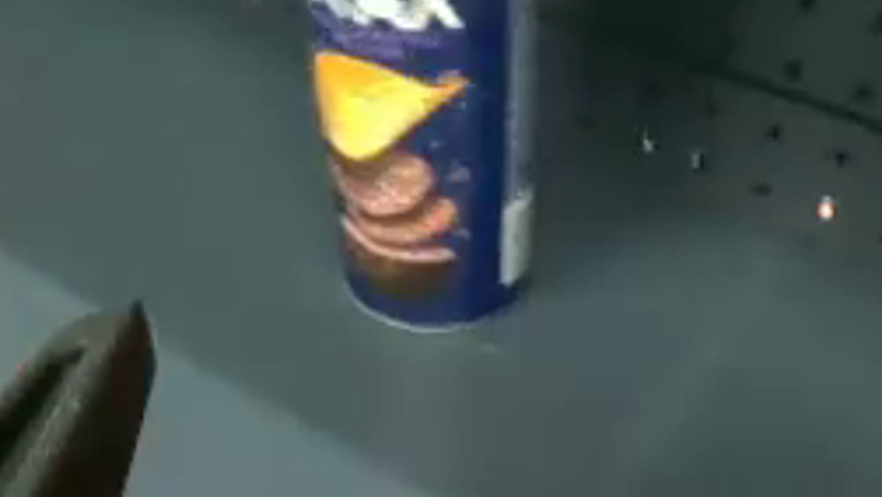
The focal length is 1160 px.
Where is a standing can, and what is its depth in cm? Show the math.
Location: (418, 33)
Edges: (313, 38), (533, 38)
Size in pixels = 533 - 313 = 220 px
True size ≈ 6.2 cm
Distance = focal length * true size / size in pixels = 1160 * 6.2 / 220 = 32.7 cm
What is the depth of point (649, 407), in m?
0.392
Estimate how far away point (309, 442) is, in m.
0.372
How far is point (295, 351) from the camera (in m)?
0.399
